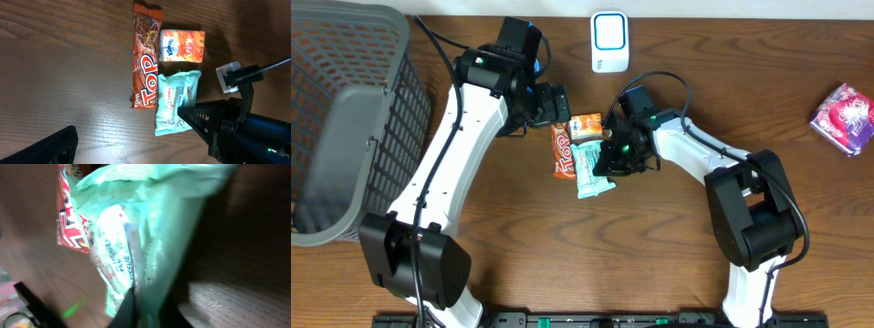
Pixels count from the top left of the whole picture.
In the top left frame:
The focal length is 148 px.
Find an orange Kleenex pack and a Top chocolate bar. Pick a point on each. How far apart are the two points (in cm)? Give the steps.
Orange Kleenex pack: pixel (183, 45), depth: about 24.4 cm
Top chocolate bar: pixel (145, 63), depth: about 24.8 cm
Offset across the image: about 6.9 cm
Depth offset = 24.8 - 24.4 = 0.4 cm
Distance = sqrt(offset across the image^2 + depth offset^2) = sqrt(6.9^2 + 0.4^2) = 6.9 cm
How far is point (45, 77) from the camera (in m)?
0.240
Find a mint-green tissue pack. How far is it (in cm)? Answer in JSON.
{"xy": [176, 102], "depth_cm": 26.1}
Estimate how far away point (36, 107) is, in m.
0.249
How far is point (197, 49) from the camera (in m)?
0.247
